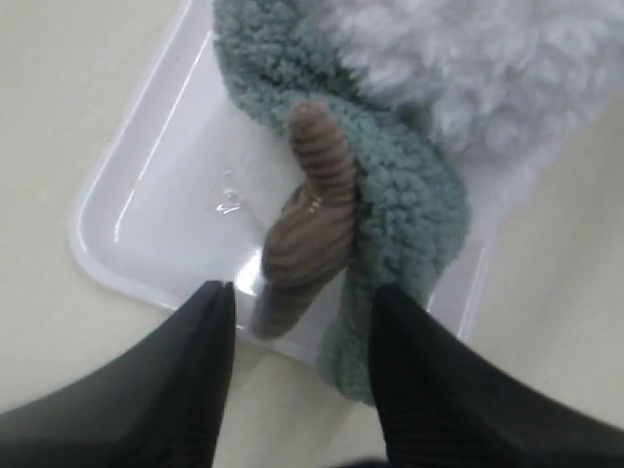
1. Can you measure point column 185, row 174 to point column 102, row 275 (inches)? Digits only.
2.5
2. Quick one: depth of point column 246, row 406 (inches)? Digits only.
8.9
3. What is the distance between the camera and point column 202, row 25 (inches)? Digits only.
10.4
